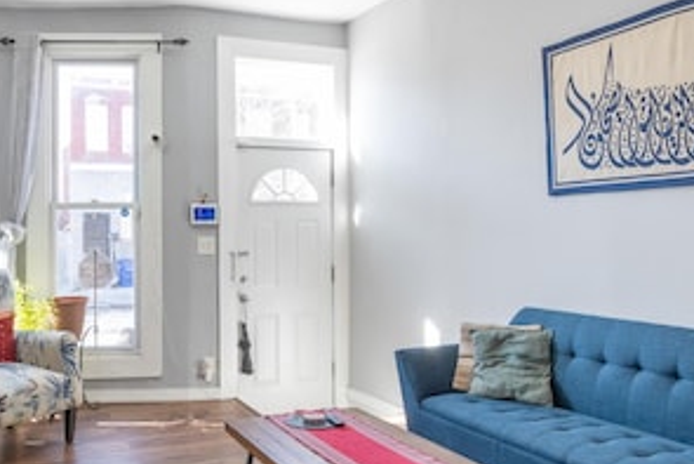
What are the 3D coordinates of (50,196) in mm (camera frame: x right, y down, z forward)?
(-2086, -250, 4604)

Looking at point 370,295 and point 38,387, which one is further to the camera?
point 370,295

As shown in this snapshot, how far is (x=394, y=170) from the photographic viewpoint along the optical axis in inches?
188

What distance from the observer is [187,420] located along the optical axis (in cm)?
428

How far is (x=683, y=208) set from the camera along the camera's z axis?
3068 millimetres

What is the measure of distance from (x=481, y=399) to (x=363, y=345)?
1837 mm

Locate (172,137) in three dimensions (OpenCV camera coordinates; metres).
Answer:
(-1.25, -0.67, 4.82)

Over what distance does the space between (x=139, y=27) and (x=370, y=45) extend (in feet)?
5.40

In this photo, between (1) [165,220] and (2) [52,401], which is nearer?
(2) [52,401]

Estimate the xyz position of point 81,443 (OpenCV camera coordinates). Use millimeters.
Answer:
(-1540, 1226, 3760)

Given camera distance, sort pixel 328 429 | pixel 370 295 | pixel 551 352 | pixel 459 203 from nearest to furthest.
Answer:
pixel 328 429 < pixel 551 352 < pixel 459 203 < pixel 370 295

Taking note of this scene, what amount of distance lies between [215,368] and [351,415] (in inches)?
83.9

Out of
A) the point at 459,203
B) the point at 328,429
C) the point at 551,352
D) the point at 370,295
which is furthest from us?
the point at 370,295

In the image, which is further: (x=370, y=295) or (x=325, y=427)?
(x=370, y=295)

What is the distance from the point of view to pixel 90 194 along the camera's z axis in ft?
15.5

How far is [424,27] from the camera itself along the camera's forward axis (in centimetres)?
451

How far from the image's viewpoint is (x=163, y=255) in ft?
15.7

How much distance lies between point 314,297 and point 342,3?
2.10m

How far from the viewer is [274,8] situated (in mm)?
4942

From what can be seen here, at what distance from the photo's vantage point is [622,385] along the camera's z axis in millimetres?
3066

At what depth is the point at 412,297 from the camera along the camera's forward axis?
4.59m

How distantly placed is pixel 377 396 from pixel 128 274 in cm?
198

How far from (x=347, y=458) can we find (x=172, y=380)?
270 cm
